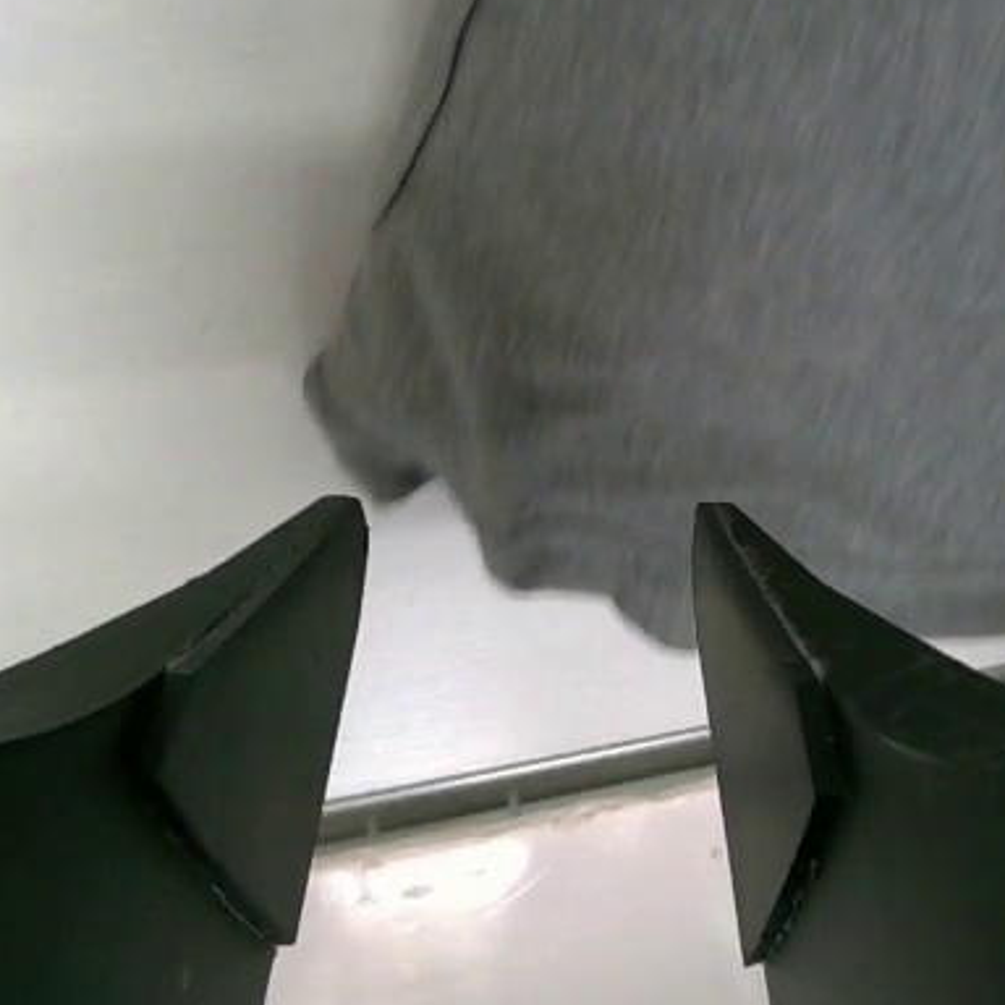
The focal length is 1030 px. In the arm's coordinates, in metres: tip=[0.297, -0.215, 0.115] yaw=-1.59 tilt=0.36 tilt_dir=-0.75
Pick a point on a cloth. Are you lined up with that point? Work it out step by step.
Cloth: at (909, 181)
Going straight down, the gripper lands at: (443, 268)
Offset right in the image ≈ 0.098 m
Offset up in the image ≈ 0.013 m
Image right, in the arm's axes = (cos(yaw), sin(yaw)) = (cos(-1.59), sin(-1.59)) = (-0.019, -1.000)
Image up, in the arm's axes = (-sin(yaw), cos(yaw)) = (1.000, -0.019)
Move = offset right · image right + offset up · image up = 0.098 · (-0.019, -1.000) + 0.013 · (1.000, -0.019) = (0.011, -0.098) m
Goal = tip + move = (0.297, -0.215) + (0.011, -0.098) = (0.308, -0.313) m
Length of the move = √(0.011² + (-0.098)²) = 0.099 m
Lined up (within 0.02 m)? 0.099 ≥ 0.02, so no
